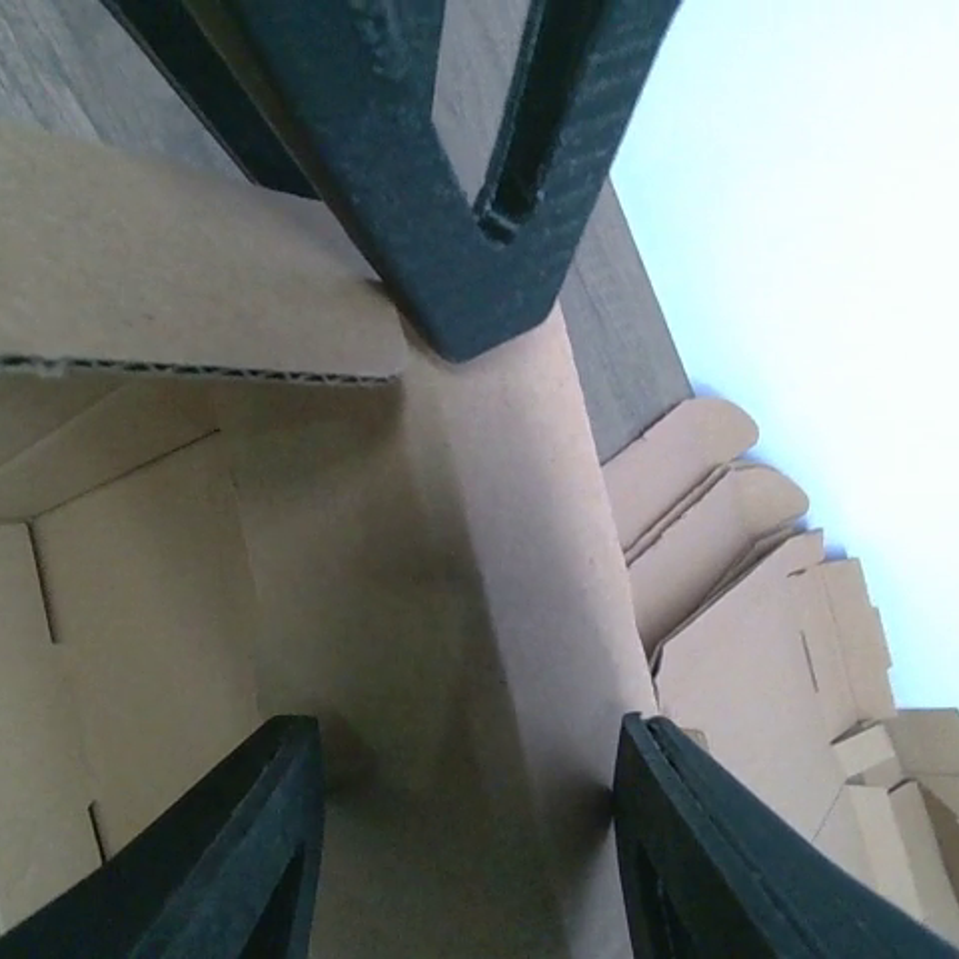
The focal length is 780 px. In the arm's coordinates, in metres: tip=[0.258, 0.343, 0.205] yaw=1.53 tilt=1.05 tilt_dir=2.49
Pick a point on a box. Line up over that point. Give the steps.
Box: at (360, 578)
Spot straight below the gripper: (468, 760)
Gap right in the picture ≈ -0.018 m
Gap up in the picture ≈ 0.020 m
Picture right, in the arm's axes = (cos(yaw), sin(yaw)) = (cos(1.53), sin(1.53)) = (0.041, 0.999)
Picture up, in the arm's axes = (-sin(yaw), cos(yaw)) = (-0.999, 0.041)
Move = gap right × picture right + gap up × picture up = -0.018 × (0.041, 0.999) + 0.020 × (-0.999, 0.041) = (-0.021, -0.017) m
Target = tip + move = (0.258, 0.343) + (-0.021, -0.017) = (0.237, 0.326) m
Distance to move = √((-0.021)² + (-0.017)²) = 0.027 m
Lined up before moving (within 0.02 m)? 0.027 ≥ 0.02, so no
